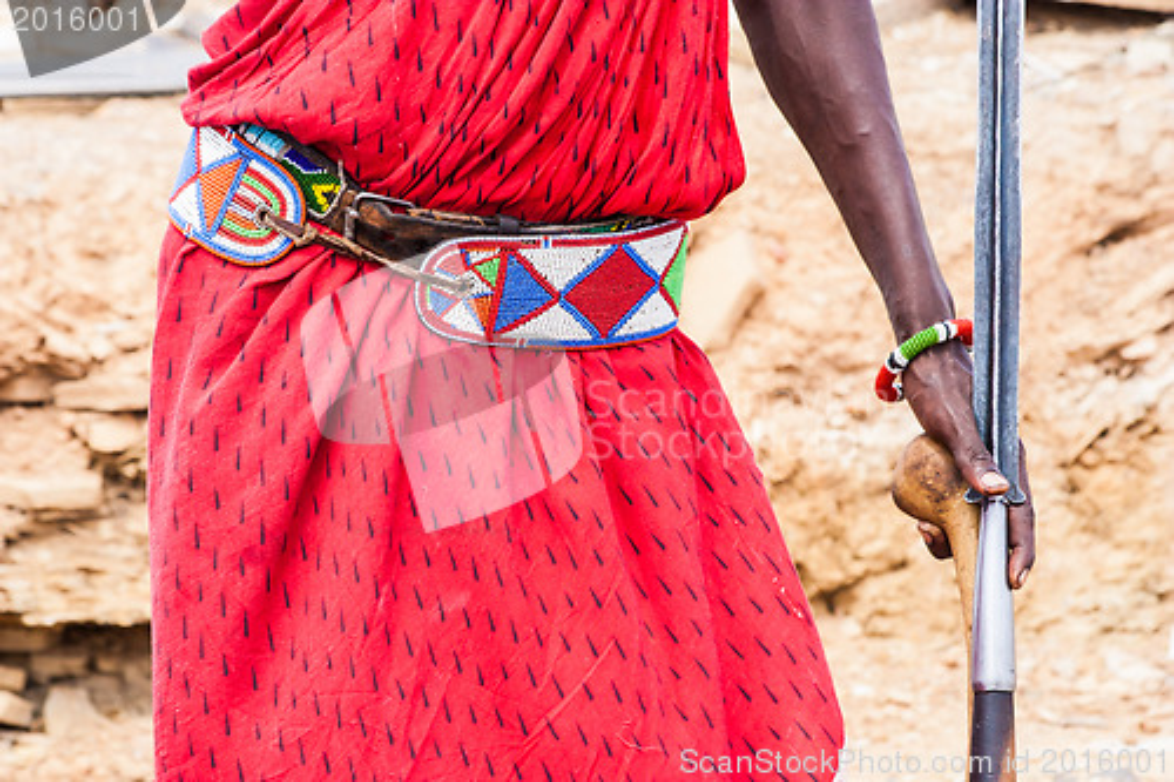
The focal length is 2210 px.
true length of the beaded bracelet at 914,351: 0.08 m.
the white beaded belt at 557,287 width (real): 0.07 m.
the beaded belt with blue triangle at 442,247 measured width: 0.07 m.
the white beaded belt at 557,287 depth (from camera): 1.46 m.
est. distance the beaded belt with blue triangle at 442,247 to the red cloth garment at 470,602: 0.23 m.
